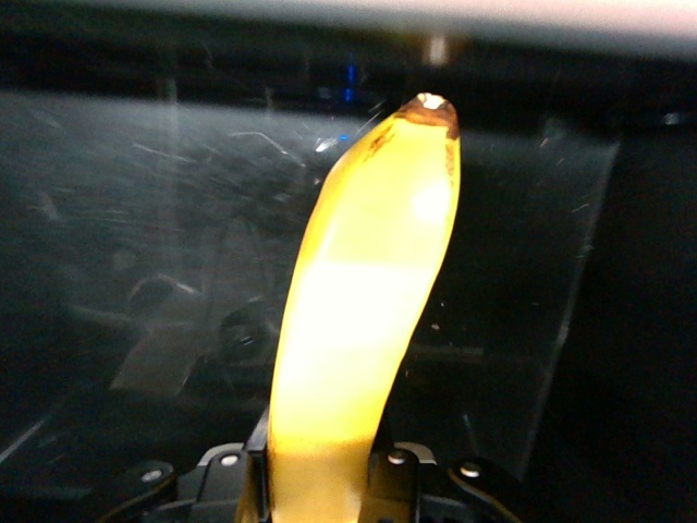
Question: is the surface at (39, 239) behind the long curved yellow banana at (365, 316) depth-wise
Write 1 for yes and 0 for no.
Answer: 1

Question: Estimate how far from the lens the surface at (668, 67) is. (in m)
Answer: The depth is 0.113 m.

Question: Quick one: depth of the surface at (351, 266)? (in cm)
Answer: 10.1 cm from the camera.

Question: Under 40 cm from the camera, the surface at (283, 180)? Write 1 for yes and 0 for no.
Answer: 1

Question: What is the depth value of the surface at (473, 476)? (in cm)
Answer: Depth: 10.5 cm.

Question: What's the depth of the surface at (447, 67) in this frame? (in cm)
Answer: Approximately 14.0 cm.

